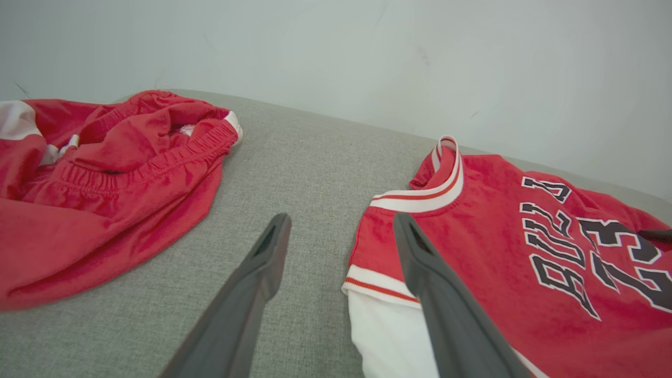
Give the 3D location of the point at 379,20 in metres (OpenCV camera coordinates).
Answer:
(0.076, -0.330, 0.463)

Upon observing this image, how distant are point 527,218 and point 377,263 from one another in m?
0.148

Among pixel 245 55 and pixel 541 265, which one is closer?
pixel 541 265

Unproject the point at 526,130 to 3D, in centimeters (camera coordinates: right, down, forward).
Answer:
(44.5, -16.4, 59.1)

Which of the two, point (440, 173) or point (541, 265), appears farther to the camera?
point (440, 173)

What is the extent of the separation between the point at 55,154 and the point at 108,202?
9.7cm

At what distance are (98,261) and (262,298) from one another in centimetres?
12.7

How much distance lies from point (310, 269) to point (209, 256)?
0.066 metres

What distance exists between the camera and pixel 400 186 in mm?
259

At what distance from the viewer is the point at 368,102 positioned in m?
0.558

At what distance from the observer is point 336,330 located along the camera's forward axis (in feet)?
0.483

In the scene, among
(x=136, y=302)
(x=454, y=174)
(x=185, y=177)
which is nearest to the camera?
(x=136, y=302)

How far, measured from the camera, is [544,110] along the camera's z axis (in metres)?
0.561

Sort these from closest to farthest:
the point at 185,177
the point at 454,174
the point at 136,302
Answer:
the point at 136,302 < the point at 185,177 < the point at 454,174

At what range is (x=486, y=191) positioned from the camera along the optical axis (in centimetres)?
23.8

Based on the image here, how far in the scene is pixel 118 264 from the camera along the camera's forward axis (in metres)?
0.141

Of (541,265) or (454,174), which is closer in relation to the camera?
(541,265)

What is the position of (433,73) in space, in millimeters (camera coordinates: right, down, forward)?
(195, -260, 519)

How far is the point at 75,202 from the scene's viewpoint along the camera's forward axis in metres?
0.161

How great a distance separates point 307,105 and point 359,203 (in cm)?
40.6

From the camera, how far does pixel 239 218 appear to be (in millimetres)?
190

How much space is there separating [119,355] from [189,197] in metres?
0.101

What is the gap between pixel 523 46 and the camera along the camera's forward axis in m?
0.483
